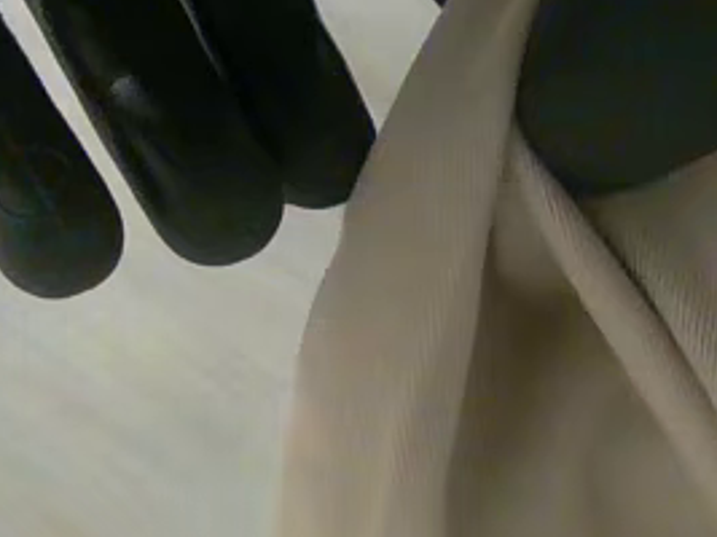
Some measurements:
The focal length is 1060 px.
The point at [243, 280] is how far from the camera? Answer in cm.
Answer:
51.8 centimeters.
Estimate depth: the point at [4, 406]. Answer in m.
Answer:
0.497 meters.
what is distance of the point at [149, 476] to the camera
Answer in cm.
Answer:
48.8 centimeters.
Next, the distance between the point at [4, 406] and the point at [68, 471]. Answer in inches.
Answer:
1.8 inches.
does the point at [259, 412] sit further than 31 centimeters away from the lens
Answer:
Yes.
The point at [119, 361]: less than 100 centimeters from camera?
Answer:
Yes.
